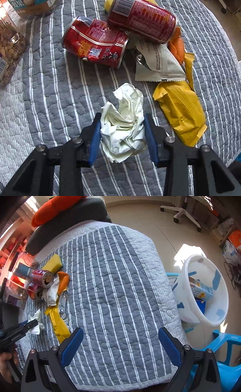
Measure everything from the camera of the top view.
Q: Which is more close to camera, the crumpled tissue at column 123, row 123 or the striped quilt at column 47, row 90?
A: The crumpled tissue
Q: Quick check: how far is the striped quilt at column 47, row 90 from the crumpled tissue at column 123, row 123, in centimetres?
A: 11.2 centimetres
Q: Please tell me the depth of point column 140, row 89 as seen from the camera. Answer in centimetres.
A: 16.8 centimetres
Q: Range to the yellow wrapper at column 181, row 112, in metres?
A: 0.161 metres
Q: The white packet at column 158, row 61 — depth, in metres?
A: 0.150 metres
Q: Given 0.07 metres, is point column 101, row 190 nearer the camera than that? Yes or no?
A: No
